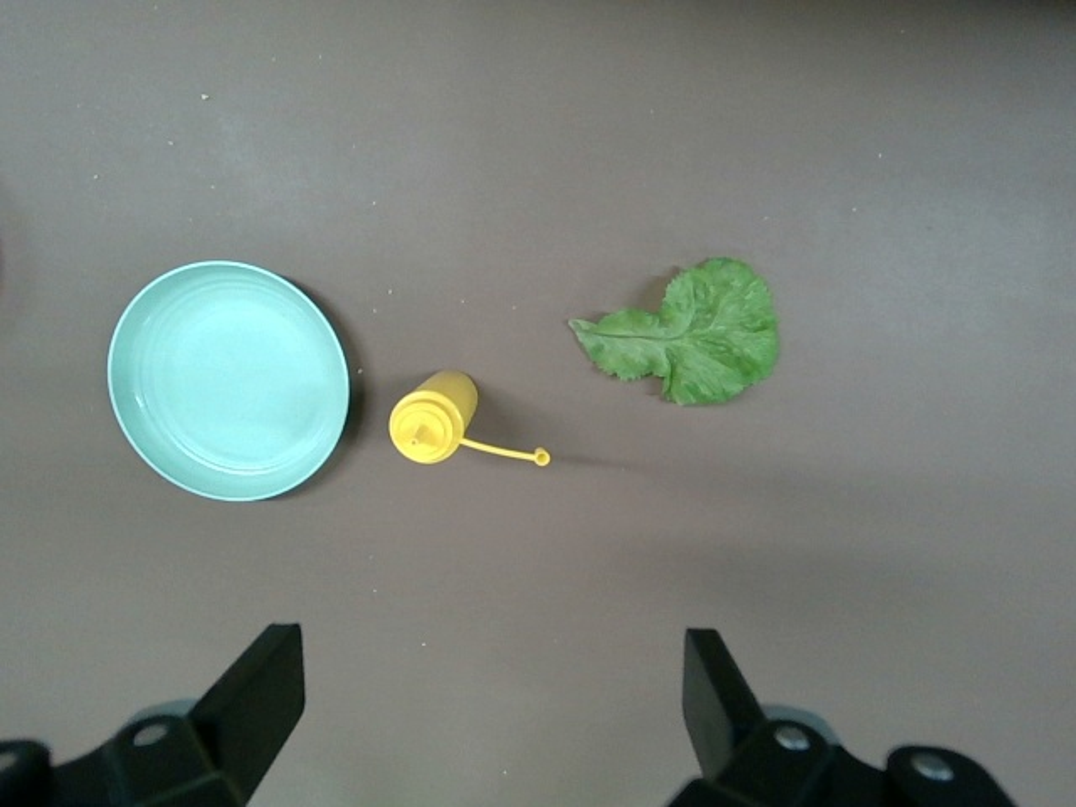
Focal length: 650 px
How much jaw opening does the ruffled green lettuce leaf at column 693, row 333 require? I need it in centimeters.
9.7 cm wide.

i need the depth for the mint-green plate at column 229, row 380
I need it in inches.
Around 21.5 in.

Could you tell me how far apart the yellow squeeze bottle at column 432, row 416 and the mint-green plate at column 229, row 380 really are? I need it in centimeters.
approx 24.4 cm

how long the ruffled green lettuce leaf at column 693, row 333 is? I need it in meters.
My estimate is 0.141 m.

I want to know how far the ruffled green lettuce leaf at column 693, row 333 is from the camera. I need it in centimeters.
Maybe 52.9 cm.

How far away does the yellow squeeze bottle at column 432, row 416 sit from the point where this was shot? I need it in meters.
I'd say 0.406 m.

